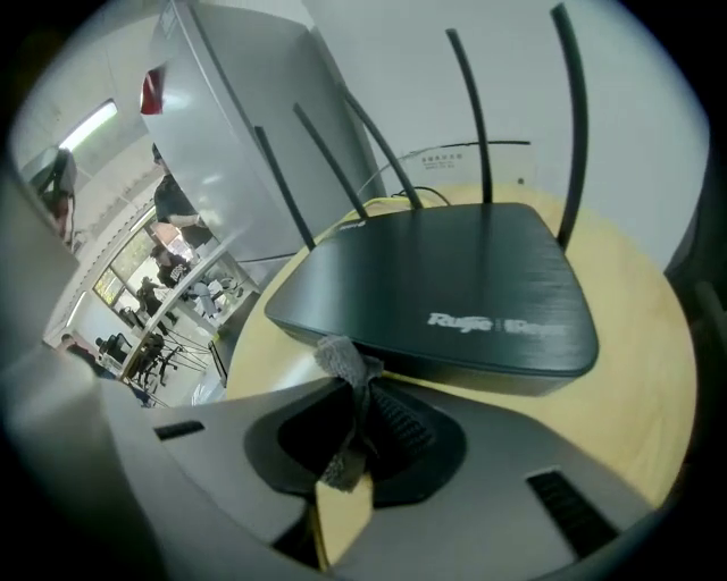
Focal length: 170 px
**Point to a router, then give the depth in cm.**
[454, 279], 10.1 centimeters

